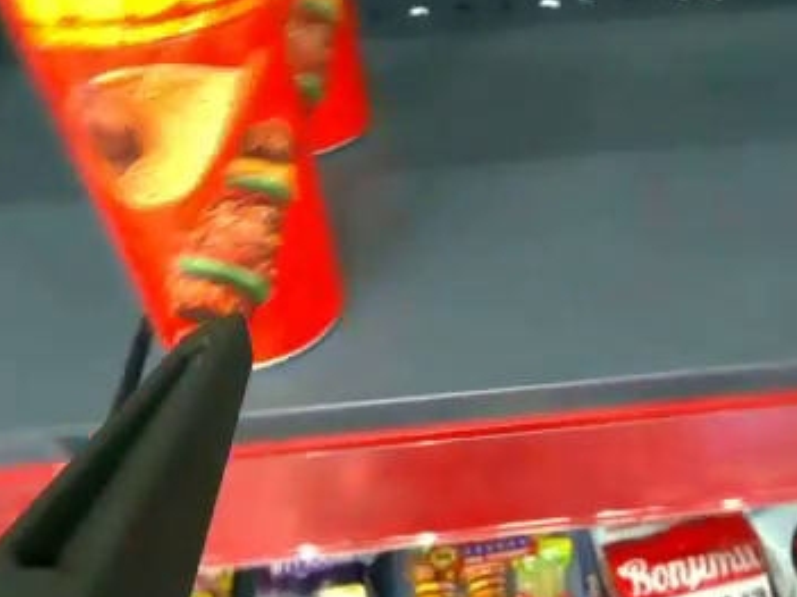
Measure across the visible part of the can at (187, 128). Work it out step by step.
True span ≈ 6.2 cm
Edges: (85, 179), (289, 78)
Apparent span = √((289 − 85)² + (179 − 78)²) = 228 px
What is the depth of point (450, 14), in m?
0.427
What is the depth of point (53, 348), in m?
0.253
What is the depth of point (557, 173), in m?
0.321
